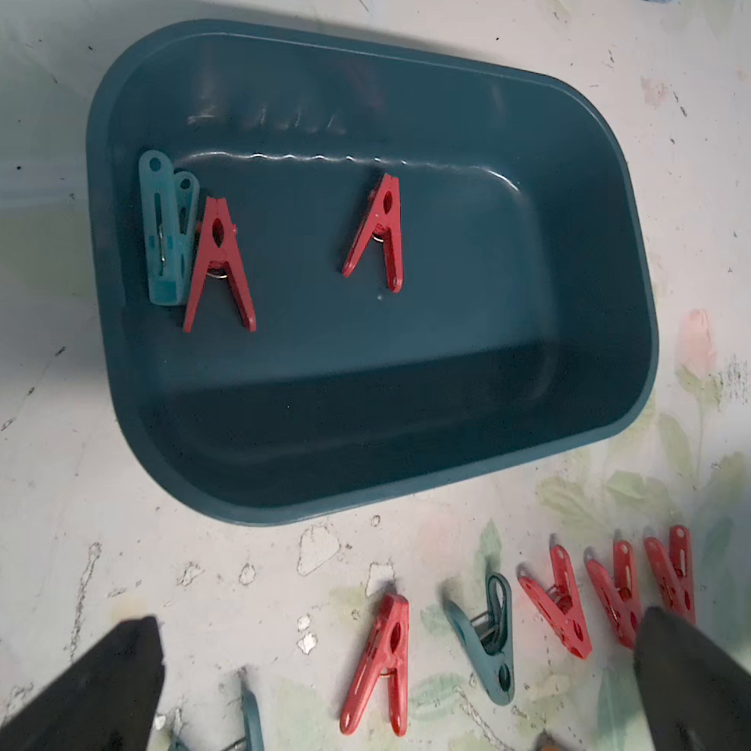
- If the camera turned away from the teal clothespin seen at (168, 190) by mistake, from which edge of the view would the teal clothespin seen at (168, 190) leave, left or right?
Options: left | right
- left
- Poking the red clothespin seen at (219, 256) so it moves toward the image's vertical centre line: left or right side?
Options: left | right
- left
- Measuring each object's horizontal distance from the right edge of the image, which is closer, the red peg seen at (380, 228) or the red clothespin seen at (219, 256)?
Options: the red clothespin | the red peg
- the red peg
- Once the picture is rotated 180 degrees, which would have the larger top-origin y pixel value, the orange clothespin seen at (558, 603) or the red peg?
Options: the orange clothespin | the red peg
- the red peg
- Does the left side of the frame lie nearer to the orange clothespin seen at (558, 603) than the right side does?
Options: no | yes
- no
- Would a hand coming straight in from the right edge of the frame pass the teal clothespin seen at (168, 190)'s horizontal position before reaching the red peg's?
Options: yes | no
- no
